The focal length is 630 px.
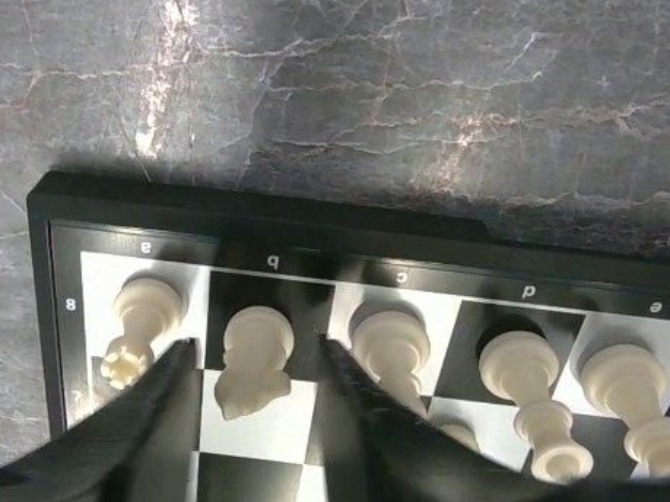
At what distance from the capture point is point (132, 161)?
15.9cm

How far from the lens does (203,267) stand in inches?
6.10

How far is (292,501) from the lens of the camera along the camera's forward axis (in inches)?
7.67

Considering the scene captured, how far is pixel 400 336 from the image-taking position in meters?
0.158

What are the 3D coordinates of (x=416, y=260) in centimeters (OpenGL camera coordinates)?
(1.9, -0.2, -15.6)

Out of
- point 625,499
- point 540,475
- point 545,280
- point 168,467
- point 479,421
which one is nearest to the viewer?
point 625,499

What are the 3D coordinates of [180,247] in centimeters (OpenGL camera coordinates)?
(-3.8, 0.1, -15.2)

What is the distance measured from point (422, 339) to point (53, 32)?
11.6cm

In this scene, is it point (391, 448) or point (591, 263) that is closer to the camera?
point (391, 448)

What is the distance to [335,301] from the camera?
0.527 feet

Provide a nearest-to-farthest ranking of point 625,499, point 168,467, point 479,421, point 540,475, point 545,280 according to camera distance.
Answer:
point 625,499 < point 168,467 < point 540,475 < point 545,280 < point 479,421

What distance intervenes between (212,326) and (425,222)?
0.200 ft

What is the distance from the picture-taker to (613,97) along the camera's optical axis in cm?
15.6

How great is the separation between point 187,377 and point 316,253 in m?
0.050

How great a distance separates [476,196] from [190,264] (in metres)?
0.075

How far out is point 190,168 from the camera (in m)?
0.160

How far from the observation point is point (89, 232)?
150 mm

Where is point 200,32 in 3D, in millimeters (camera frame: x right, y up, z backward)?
(-31, 51, -145)

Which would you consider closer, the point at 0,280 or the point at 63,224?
the point at 63,224

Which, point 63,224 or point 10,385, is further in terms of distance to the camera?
point 10,385

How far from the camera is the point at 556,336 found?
6.59 inches

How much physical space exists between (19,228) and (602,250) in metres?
0.158

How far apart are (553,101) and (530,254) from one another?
1.44 inches
